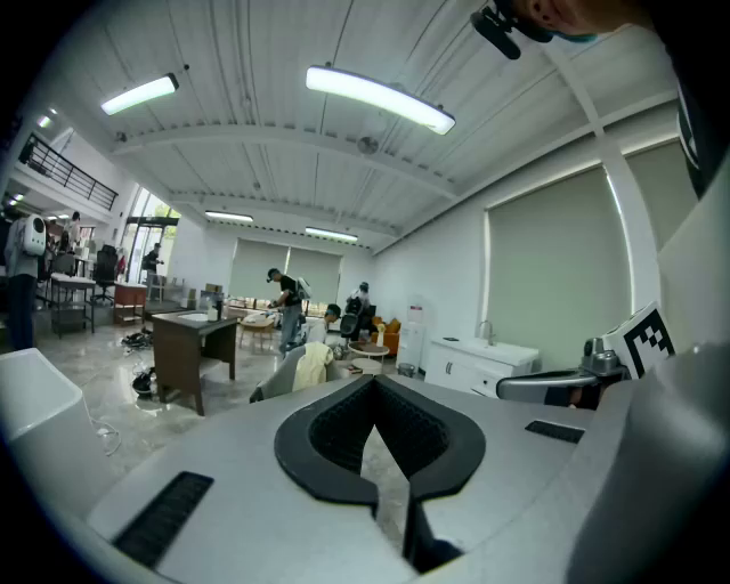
Pixel (395, 341) sits 3.2 m from the camera.
Measured point to point, pixel (435, 307) and pixel (356, 278) are 3.0 m apart.
From the viewpoint, pixel (418, 358) is farther than pixel (355, 367) by approximately 0.3 m.
By my estimate, pixel (494, 349) is 1.3 m from the camera.
The z-distance from the camera to pixel (356, 278) is 5.2 m.
